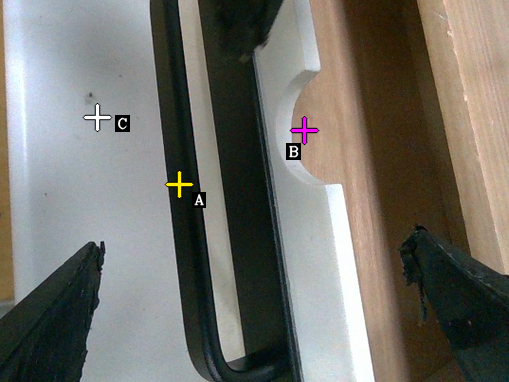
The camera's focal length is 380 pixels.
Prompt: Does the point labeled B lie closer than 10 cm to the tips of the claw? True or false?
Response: false

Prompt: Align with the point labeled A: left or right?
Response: left

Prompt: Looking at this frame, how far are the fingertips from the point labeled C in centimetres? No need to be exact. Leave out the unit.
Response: 22

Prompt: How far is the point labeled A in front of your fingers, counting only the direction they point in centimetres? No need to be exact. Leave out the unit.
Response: 4

